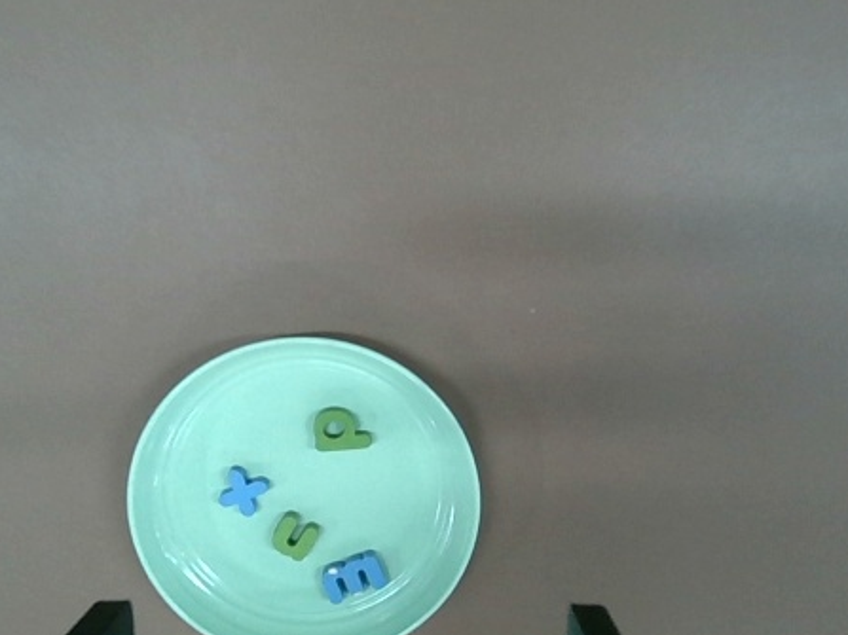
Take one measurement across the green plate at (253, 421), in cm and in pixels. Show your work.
Physical span ≈ 19.9 cm
Edges: (129, 500), (479, 500)
Span in the image = 479 - 129 = 350 px
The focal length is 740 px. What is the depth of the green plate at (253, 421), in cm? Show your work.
Depth = focal length · physical span / span in the image = 740 · 19.9 / 350 = 42.1 cm
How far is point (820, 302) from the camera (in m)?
0.435
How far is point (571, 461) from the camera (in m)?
0.449
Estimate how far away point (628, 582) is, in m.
0.469
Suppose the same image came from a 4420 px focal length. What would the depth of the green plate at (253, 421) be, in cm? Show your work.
Depth = focal length · physical span / span in the image = 4420 · 19.9 / 350 = 251.3 cm
